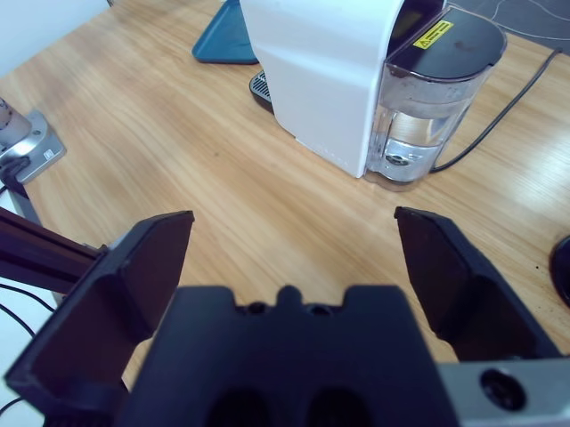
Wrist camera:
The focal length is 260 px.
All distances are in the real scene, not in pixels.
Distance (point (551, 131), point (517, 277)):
9.2 inches.
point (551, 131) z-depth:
14.1 inches.
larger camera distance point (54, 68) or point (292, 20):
Point (54, 68).
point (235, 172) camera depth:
16.0 inches.
